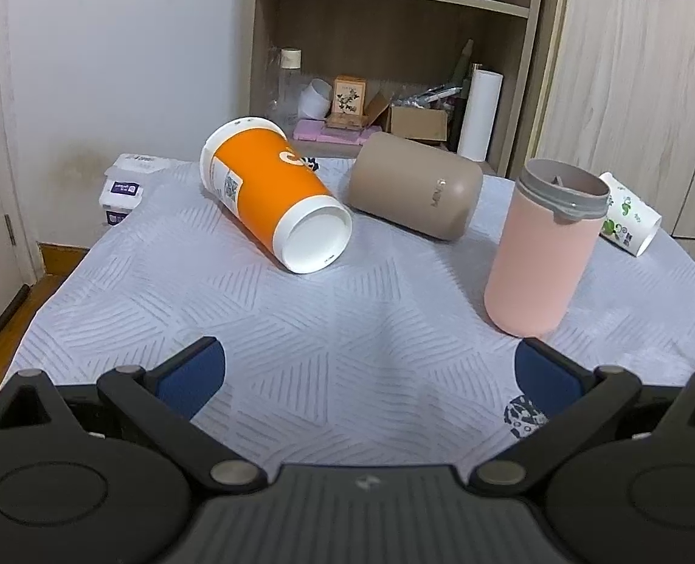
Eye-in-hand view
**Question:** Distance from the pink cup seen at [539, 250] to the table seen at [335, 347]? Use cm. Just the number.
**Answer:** 13.6

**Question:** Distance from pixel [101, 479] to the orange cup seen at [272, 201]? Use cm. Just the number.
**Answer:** 27.4

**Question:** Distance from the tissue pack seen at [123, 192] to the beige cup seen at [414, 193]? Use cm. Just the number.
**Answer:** 75.3

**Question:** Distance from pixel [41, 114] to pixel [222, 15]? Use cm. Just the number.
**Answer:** 63.3

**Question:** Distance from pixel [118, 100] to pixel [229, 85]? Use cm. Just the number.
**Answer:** 32.5

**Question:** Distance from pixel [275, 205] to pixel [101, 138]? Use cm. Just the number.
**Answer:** 106.9

